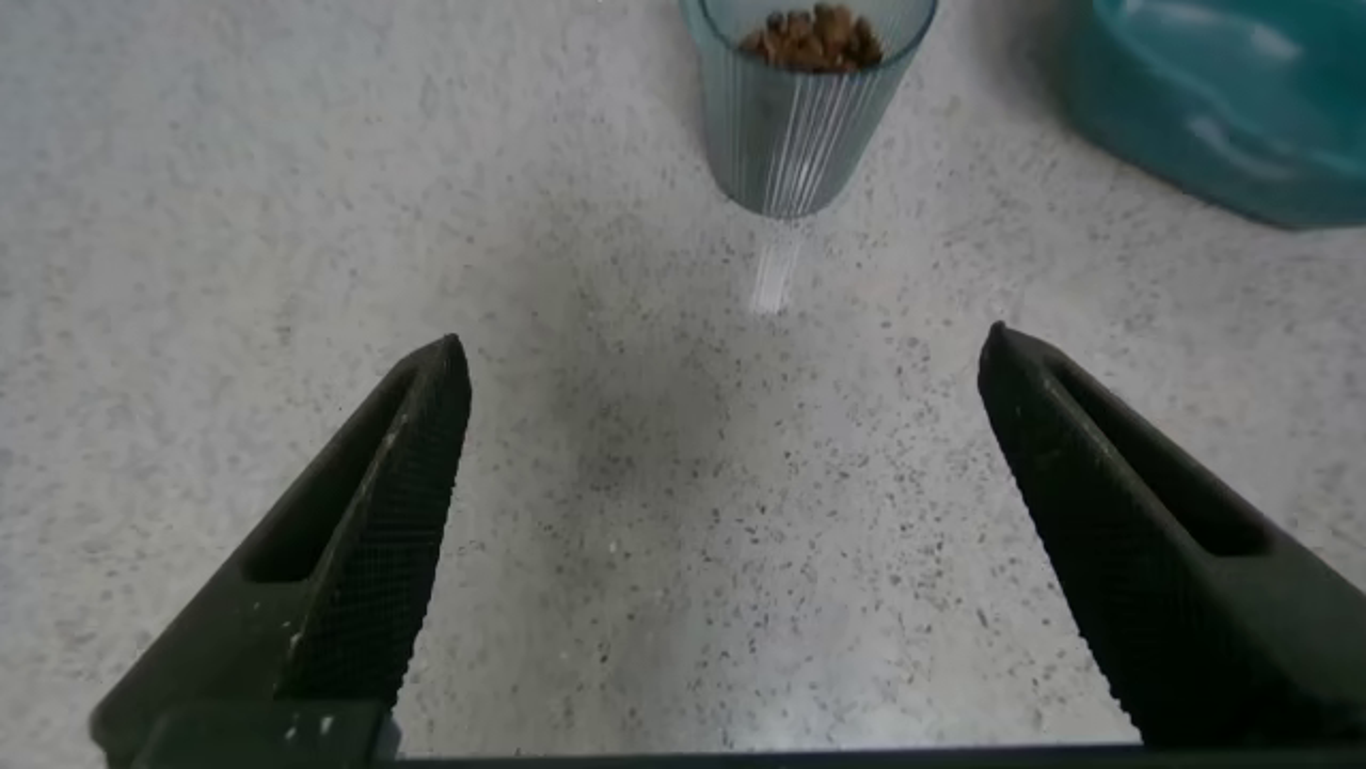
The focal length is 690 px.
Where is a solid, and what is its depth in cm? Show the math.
Location: (812, 35)
Opposite edges: (745, 38), (876, 38)
Span in pixels = 876 - 745 = 131 px
Real span ~ 5.9 cm
Depth = focal length * real span / span in pixels = 690 * 5.9 / 131 = 31.1 cm
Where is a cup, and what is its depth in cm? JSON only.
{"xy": [807, 118], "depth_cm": 25.8}
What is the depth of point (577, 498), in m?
0.300
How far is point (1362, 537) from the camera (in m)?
0.284
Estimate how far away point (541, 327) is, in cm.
32.5
